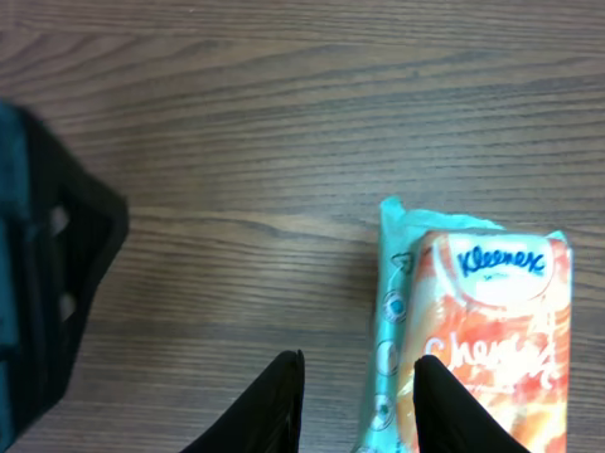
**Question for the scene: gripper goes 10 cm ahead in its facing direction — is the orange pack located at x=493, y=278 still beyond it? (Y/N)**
N.

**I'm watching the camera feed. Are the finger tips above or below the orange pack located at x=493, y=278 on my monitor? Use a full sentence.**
In the frame, the finger tips are below the orange pack located at x=493, y=278.

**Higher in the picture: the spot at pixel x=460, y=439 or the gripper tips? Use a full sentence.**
The gripper tips are higher in the picture.

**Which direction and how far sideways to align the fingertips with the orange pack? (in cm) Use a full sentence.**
To be in line with the orange pack, the fingertips should slide 4.4 cm right.

